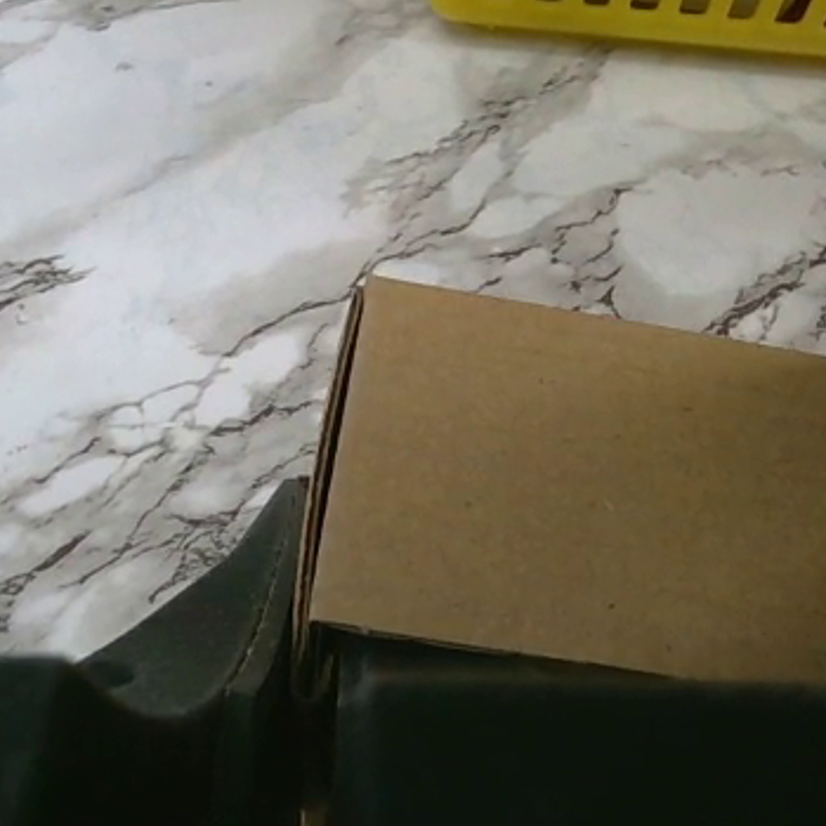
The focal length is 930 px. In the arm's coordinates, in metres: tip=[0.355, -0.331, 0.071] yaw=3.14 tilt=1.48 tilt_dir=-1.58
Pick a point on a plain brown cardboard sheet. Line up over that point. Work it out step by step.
Plain brown cardboard sheet: pixel (664, 496)
Spot straight below the gripper: (323, 505)
Offset right in the picture ≈ 0.035 m
Offset up in the picture ≈ -0.027 m
Picture right, in the arm's axes = (cos(yaw), sin(yaw)) = (cos(3.14), sin(3.14)) = (-1.000, 0.002)
Picture up, in the arm's axes = (-sin(yaw), cos(yaw)) = (-0.002, -1.000)
Move = offset right × picture right + offset up × picture up = 0.035 × (-1.000, 0.002) + (-0.027) × (-0.002, -1.000) = (-0.035, 0.027) m
Goal = tip + move = (0.355, -0.331) + (-0.035, 0.027) = (0.320, -0.304) m
Length of the move = √((-0.035)² + 0.027²) = 0.044 m
Already lined up (within 0.02 m)? 0.044 ≥ 0.02, so no
